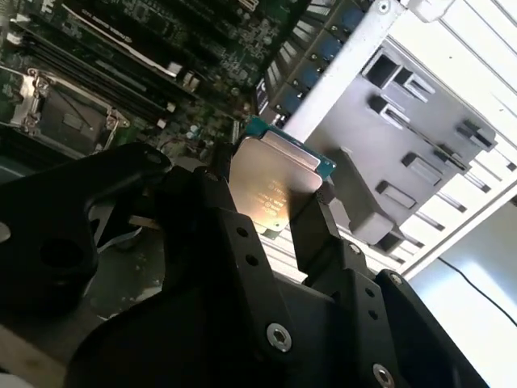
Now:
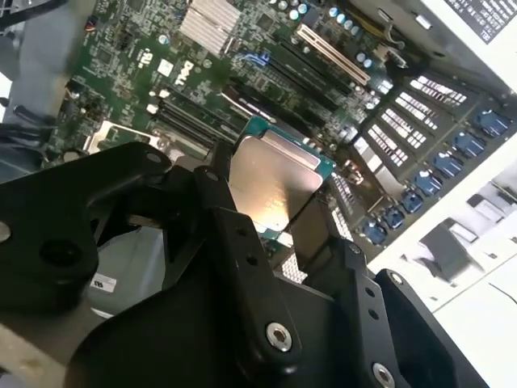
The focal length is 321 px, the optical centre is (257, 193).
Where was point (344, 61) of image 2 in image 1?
out of view
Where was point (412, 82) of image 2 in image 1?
[309, 8]
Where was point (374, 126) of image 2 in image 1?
[272, 65]
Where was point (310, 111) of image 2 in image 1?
[202, 46]
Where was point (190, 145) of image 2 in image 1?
[73, 87]
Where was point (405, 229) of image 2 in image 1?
hidden
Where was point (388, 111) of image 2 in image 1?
[286, 45]
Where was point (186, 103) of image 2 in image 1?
[56, 35]
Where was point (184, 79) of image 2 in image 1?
[51, 6]
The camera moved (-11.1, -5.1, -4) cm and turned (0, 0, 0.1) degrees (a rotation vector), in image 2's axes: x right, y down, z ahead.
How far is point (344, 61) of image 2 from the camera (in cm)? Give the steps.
Same point in image 1: out of view, so can't triangulate
Depth ≈ 30.4 cm
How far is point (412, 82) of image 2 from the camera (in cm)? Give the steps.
Same point in image 1: (309, 8)
Lens distortion: small
Without the rotation = (309, 8) rotated by (0, 0, -0.1) degrees = (309, 8)
Shift in x = 309 - 412 = -103 px
Pixels from centre = 309 - 257 = 52 px
Depth = (focal length * move right - pixels from centre * move ahead) / shift = (321 * (-11.1) - 52 * (-4)) / (-103) = (-3563.1 - (-208)) / (-103) = -3355.1 / (-103) = 32.6 cm
